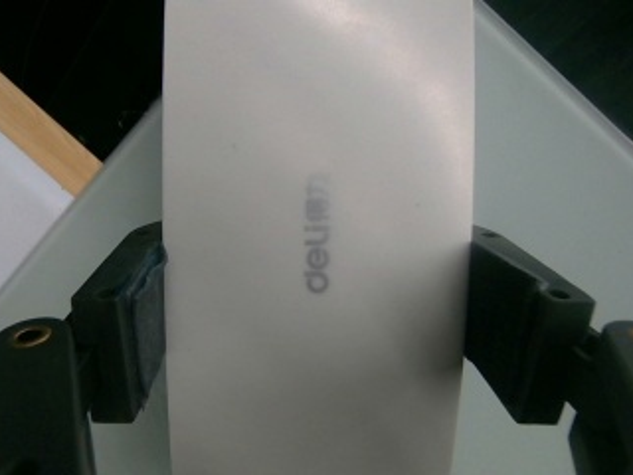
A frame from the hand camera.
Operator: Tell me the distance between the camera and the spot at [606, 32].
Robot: It's 1.32 metres away.
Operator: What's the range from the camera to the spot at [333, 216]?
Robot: The camera is 0.09 metres from the spot at [333, 216].
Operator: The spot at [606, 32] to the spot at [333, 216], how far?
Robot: roughly 1.59 metres
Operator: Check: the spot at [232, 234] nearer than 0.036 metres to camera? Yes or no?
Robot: No.
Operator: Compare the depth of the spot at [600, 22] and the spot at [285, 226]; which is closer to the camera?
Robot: Going with the spot at [285, 226].
